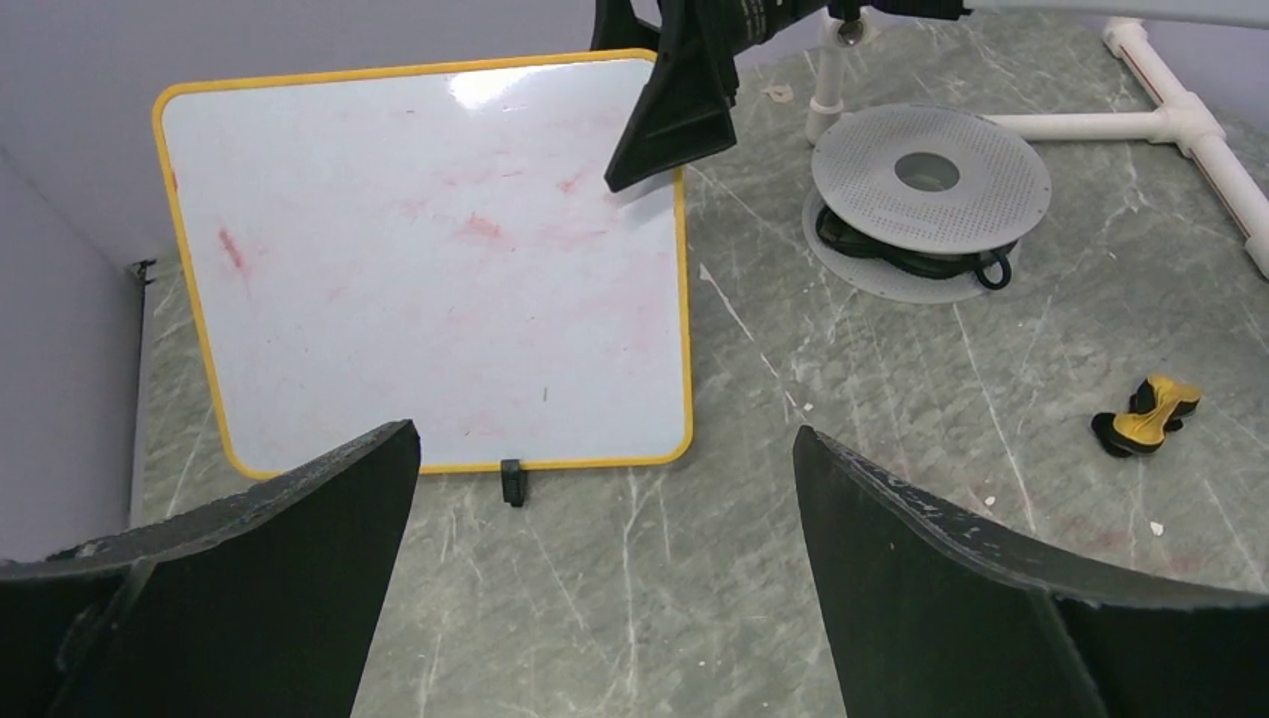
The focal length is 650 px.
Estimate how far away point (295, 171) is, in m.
0.43
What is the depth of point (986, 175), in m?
0.56
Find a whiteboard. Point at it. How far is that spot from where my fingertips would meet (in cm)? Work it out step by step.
Where the fingertips would meet: at (606, 439), depth ≈ 14.9 cm
Whiteboard: at (434, 283), depth ≈ 44.6 cm
Ahead = object depth - fingertip depth = 44.6 - 14.9 = 29.7 cm
Right of the fingertips ≈ -13.1 cm
Down from the fingertips ≈ -7.3 cm
Straight-line distance = √(ahead² + right² + down²) = √(29.7² + (-13.1)² + (-7.3)²) = 33.3 cm
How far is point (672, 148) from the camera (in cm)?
39.3
